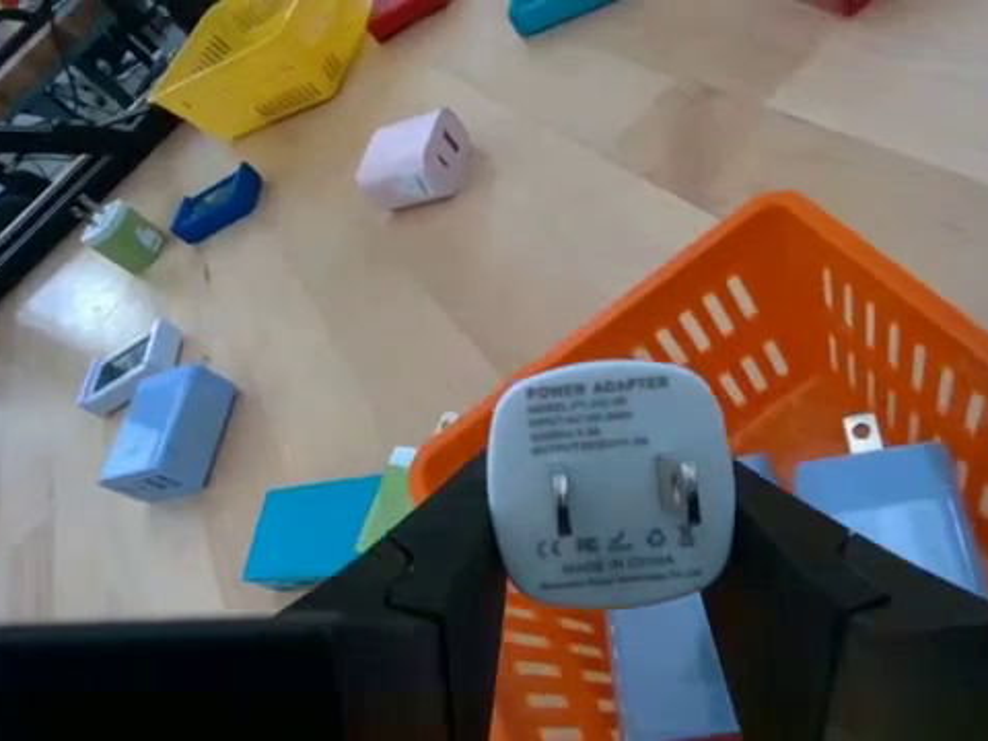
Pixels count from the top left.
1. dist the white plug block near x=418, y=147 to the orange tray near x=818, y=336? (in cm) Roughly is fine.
about 21 centimeters
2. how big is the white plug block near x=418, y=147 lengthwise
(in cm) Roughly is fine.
about 6 centimeters
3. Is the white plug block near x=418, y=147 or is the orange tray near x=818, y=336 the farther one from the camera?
the white plug block
